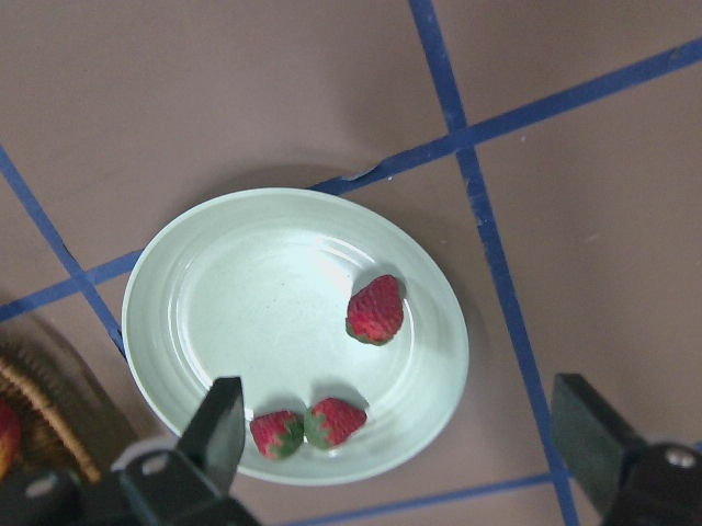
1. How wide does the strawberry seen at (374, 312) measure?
Side to side, the width of the strawberry seen at (374, 312) is about 2.9 centimetres.
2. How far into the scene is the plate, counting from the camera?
In this image, the depth of the plate is roughly 29.6 centimetres.
